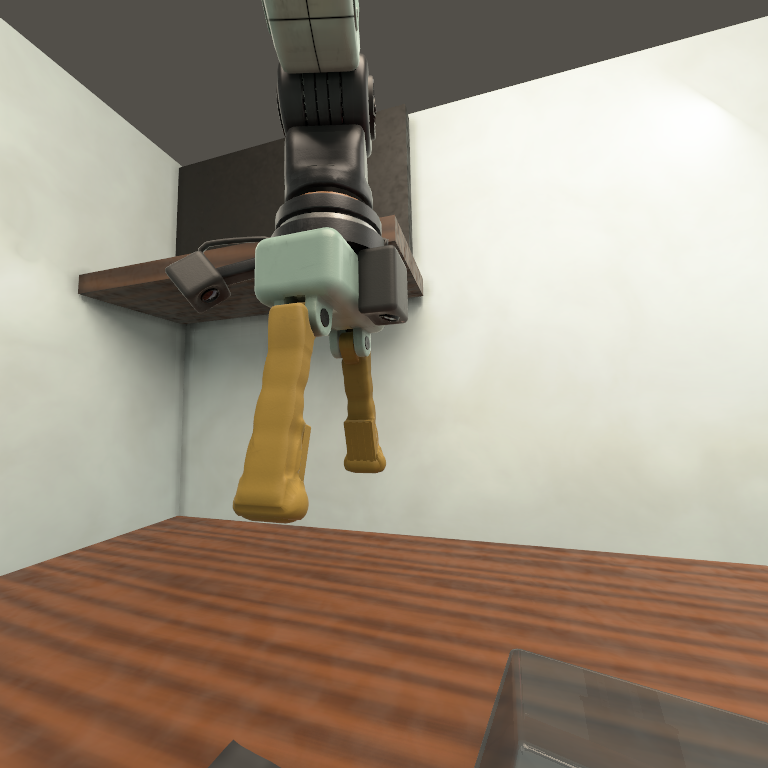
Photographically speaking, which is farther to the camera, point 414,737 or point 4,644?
point 4,644

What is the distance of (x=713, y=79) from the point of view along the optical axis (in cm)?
107.7

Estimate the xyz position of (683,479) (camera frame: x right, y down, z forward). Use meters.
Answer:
(0.911, 0.290, 1.015)

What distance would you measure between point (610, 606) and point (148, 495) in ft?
5.267

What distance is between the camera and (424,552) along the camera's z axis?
0.809m

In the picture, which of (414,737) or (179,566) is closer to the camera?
(414,737)

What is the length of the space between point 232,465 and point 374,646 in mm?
1185

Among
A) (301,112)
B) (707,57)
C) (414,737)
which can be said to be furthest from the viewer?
(707,57)

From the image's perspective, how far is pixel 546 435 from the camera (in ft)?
3.709

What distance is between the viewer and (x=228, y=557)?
0.802 metres

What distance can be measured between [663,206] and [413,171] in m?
0.878

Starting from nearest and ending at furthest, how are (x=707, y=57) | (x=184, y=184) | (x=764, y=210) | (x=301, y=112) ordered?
(x=301, y=112) < (x=764, y=210) < (x=707, y=57) < (x=184, y=184)

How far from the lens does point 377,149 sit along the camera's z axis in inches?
51.94

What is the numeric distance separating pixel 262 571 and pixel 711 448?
129.5cm

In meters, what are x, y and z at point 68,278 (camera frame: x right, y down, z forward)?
(-1.093, -0.366, 1.157)

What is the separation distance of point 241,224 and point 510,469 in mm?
1500

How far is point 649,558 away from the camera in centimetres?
75.4

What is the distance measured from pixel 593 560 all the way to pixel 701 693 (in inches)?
14.49

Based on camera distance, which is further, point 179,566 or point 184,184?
point 184,184

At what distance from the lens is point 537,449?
3.723ft

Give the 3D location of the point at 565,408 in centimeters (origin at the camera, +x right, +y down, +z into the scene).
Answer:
(61.0, 8.2, 112.1)

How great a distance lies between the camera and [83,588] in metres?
0.668

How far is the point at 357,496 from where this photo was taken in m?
1.300
